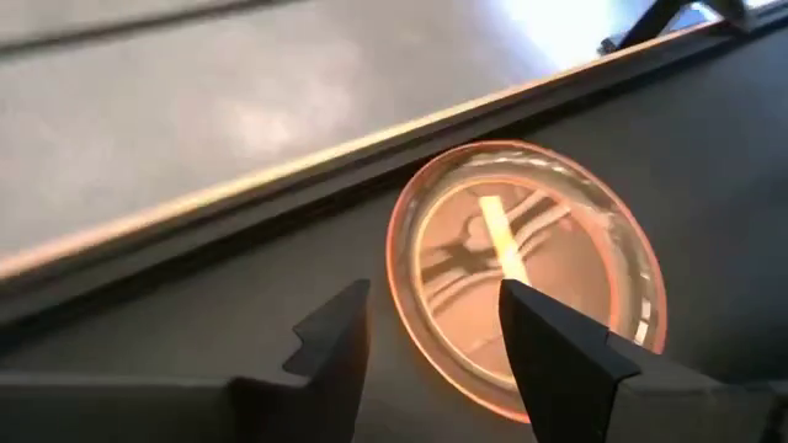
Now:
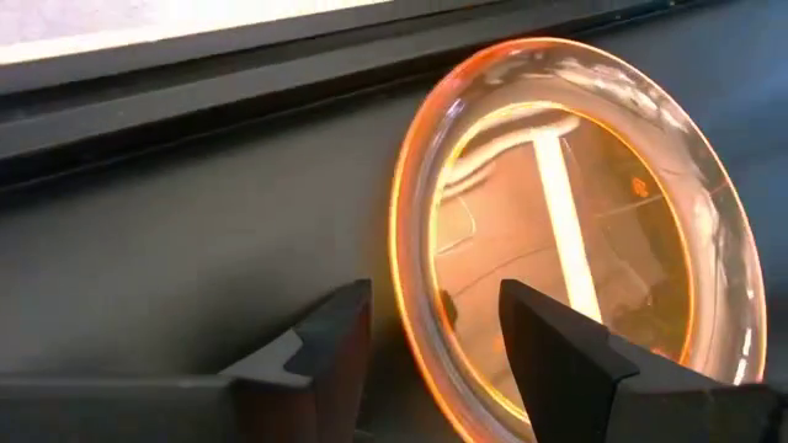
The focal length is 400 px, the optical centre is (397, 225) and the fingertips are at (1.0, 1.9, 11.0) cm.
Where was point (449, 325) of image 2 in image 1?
[433, 320]
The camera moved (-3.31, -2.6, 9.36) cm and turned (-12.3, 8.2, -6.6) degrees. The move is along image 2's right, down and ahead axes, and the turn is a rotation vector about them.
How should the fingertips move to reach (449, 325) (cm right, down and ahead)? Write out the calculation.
In image 1: (433, 320)
Lens distortion: small
Without the rotation = (433, 320) rotated by (12.3, -8.2, 6.6) degrees = (369, 233)
Shift in y = 233 - 325 = -92 px
Pixels from centre = 233 - 225 = 8 px
Depth = (focal length · move down - pixels from centre · move ahead) / shift = (400 · (-2.6) - 8 · 9.36) / (-92) = (-1040 - 74.88) / (-92) = -1114.88 / (-92) = 12.1 cm
Right of the camera = (x - centre x) · depth / focal length = (449 - 397) · 12.1 / 400 = 1.6 cm
Down from the camera = (y - centre y) · depth / focal length = (325 - 225) · 12.1 / 400 = 3.0 cm
From the fingertips = (right, down, depth) - fingertips = (1.6, 3.0, 12.1) - (1.0, 1.9, 11.0) = (0.6, 1.1, 1.1) cm
Between the fingers? maybe
